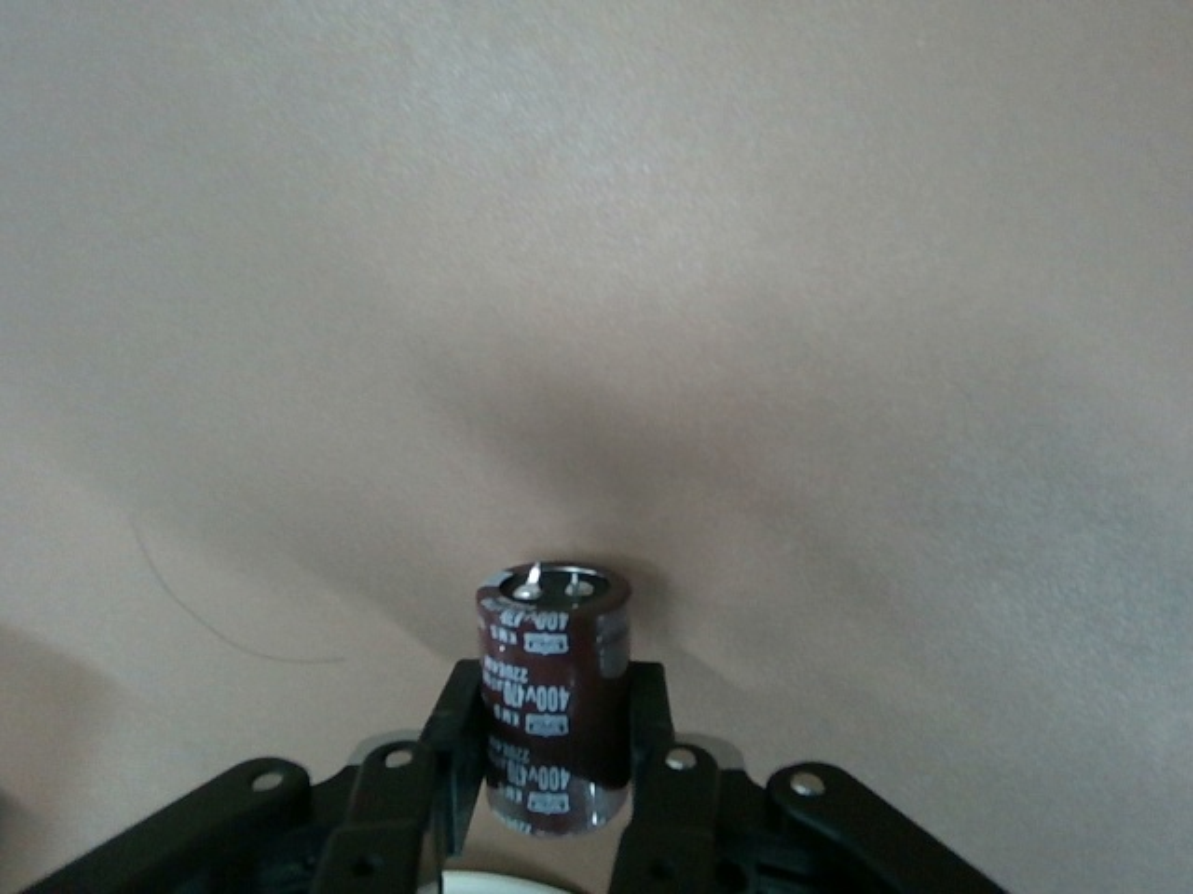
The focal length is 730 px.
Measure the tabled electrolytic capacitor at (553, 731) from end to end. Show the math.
Actual size ≈ 5.3 cm
Opposite edges: (553, 563), (553, 835)
Apparent size = 835 − 563 = 272 px
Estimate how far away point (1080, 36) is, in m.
0.133
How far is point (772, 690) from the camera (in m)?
0.169
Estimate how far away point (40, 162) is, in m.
0.167
